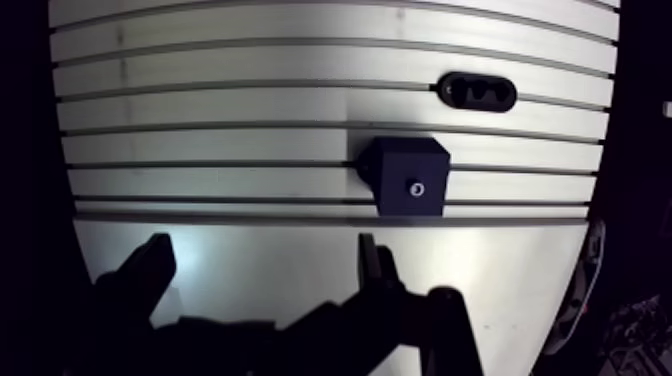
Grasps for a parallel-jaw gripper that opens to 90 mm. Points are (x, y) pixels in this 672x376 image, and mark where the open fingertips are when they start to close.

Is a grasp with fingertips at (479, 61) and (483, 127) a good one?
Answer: Yes

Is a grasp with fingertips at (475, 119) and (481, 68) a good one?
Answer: Yes

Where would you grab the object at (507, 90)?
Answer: [[477, 118], [481, 70]]

